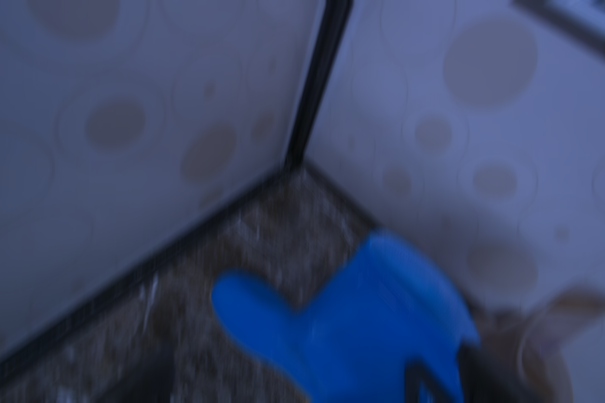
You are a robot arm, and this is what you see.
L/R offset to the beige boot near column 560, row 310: 9.0 inches right
